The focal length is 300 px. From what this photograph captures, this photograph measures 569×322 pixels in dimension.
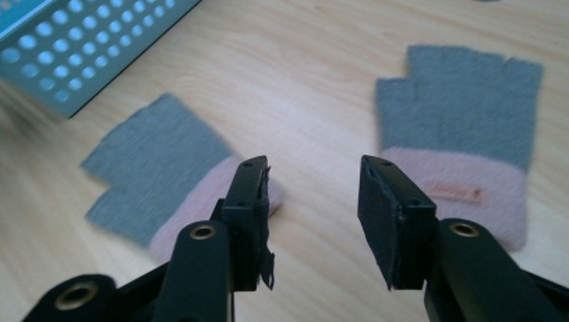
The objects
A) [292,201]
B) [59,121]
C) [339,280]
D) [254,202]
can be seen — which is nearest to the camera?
[254,202]

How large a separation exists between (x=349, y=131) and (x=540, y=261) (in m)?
0.139

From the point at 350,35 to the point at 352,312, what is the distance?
227 millimetres

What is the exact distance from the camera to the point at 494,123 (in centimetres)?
20.5

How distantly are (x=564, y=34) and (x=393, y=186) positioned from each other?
0.896 ft

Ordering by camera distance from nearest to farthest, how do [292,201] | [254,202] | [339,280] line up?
[254,202] < [339,280] < [292,201]

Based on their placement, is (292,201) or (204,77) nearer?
(292,201)

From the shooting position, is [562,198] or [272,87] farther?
[272,87]

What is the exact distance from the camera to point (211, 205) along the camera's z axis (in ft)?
0.708

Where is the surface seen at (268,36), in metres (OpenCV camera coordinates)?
(-0.015, -0.119, 0.289)

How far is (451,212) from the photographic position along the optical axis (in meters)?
0.173

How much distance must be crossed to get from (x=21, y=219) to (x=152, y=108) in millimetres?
131

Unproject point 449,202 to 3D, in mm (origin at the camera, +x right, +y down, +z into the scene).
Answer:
(97, 25, 176)

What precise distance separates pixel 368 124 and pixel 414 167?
0.052 m

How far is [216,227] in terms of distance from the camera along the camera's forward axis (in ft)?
0.237

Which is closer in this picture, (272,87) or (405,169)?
(405,169)

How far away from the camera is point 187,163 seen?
0.760ft

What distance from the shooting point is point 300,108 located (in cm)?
24.5

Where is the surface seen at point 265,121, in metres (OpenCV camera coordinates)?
(-0.015, -0.031, 0.244)

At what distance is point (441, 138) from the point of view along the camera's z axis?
0.201 metres

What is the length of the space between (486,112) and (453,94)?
0.025 m

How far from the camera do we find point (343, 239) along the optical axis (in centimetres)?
19.3

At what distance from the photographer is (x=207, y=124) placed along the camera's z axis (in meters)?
0.248
